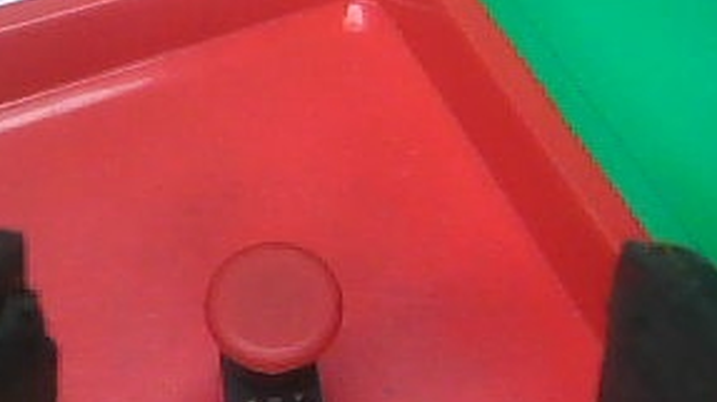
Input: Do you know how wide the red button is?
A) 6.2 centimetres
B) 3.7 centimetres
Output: B)
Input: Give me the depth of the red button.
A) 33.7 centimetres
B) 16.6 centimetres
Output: A)
